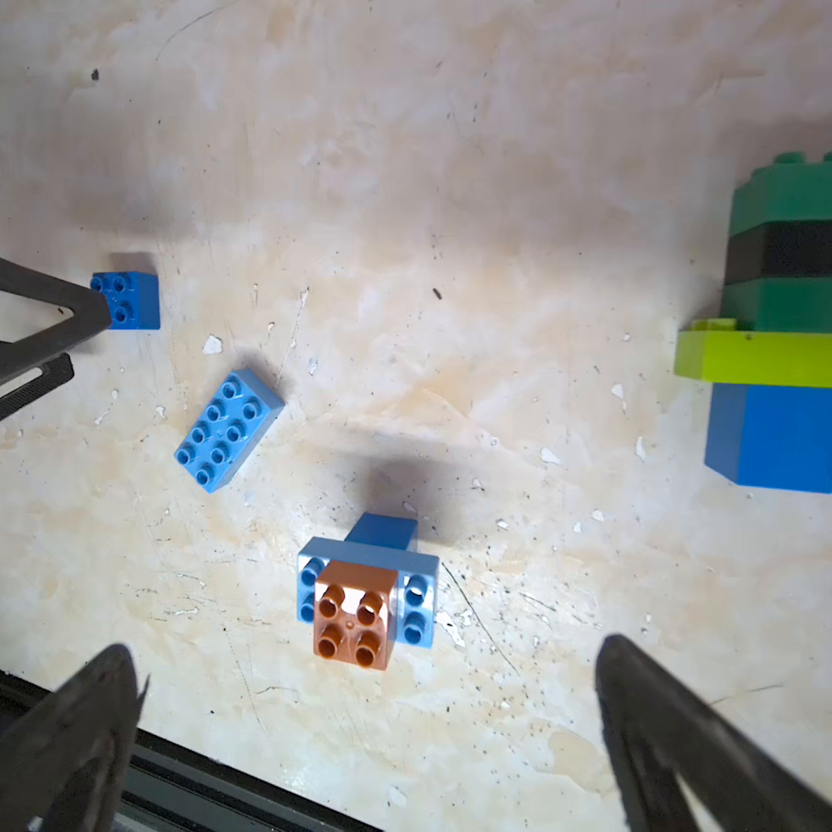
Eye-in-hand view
left or right of the gripper, the dark blue square brick? Use a full sentence.
Answer: With respect to the fingers, the dark blue square brick is located on the left.
To line the tool tip up with the dark blue square brick, do you move up or down in the image? Use a full sentence.
Answer: In the camera picture, the jaws need to travel toward the dark blue square brick by going up.
What's the remaining forward stroke to the dark blue square brick? Measure in centimeters. Use a full sentence.
Answer: The gripper's remaining advance to be level with the dark blue square brick is 20.6 cm.
